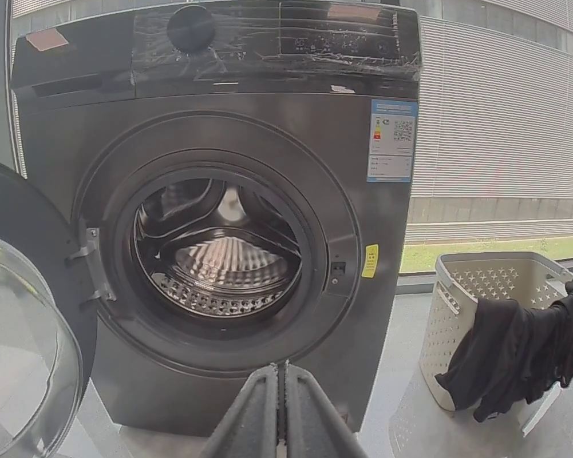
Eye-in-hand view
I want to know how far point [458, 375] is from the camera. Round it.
Point [458, 375] is at a depth of 54 cm.
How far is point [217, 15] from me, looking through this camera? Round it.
Point [217, 15] appears at a camera distance of 30 cm.
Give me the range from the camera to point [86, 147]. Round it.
The camera is separated from point [86, 147] by 35 cm.
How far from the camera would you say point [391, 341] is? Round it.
The depth of point [391, 341] is 92 cm.
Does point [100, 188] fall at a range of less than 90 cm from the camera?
Yes
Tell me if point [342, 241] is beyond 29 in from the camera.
No
